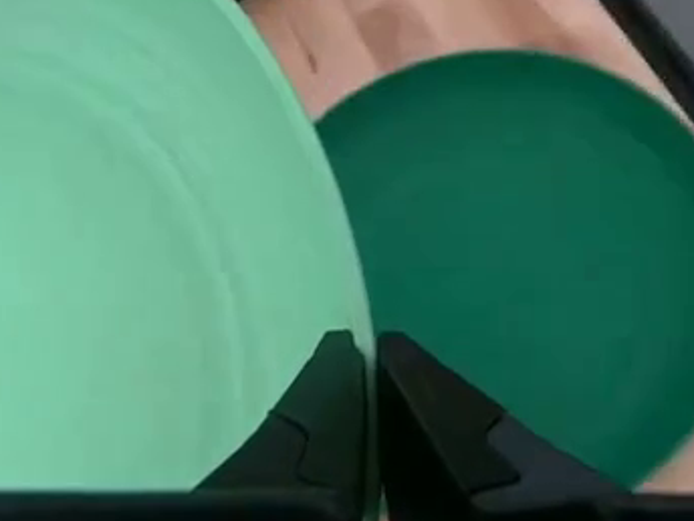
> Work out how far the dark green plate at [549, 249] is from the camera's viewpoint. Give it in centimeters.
35.9 cm.
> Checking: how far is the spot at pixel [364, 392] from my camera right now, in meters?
0.086 m.
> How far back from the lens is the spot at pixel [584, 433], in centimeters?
31.7 cm.
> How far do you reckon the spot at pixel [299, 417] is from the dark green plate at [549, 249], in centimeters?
30.7 cm.
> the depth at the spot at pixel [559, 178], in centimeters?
36.9 cm.
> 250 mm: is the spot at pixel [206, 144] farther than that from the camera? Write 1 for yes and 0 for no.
0
